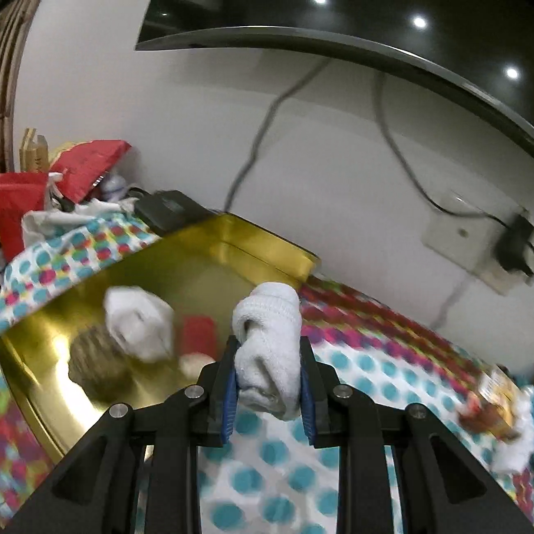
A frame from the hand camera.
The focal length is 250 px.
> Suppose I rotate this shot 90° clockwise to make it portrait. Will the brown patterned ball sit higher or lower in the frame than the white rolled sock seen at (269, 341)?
higher
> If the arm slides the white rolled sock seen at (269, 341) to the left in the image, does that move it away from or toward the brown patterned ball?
toward
